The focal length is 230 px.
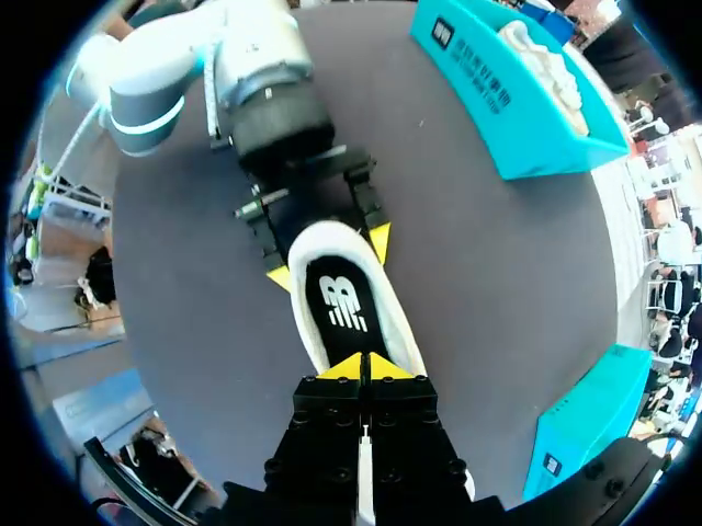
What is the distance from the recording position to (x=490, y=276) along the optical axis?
0.854 ft

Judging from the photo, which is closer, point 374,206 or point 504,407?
point 374,206

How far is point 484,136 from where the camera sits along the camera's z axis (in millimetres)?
262

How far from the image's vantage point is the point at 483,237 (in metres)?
0.261

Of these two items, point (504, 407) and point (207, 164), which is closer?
point (207, 164)

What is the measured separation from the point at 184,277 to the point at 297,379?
195mm

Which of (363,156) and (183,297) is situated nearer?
(363,156)

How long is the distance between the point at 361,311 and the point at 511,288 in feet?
0.674

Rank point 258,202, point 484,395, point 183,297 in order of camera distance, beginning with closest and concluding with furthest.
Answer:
point 258,202, point 183,297, point 484,395

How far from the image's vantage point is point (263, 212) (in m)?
0.183

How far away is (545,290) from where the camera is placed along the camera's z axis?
26.8 centimetres

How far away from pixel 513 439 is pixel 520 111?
50.0 cm

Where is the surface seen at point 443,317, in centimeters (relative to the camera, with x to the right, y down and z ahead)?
(9.0, 5.5, 25.4)

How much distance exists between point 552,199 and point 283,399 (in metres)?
0.490

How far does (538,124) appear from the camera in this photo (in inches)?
6.41

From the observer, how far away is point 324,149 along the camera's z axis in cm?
16.7

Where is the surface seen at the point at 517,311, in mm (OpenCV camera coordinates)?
(205, 57, 262)

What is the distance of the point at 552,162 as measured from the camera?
0.202 metres

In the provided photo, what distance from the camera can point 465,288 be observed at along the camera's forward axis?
10.12 inches

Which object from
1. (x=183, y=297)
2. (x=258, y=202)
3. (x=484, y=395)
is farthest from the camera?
(x=484, y=395)

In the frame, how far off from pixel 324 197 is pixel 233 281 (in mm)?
143

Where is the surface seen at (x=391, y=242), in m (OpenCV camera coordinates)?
(0.027, -0.030, 0.252)

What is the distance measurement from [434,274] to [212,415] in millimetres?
364
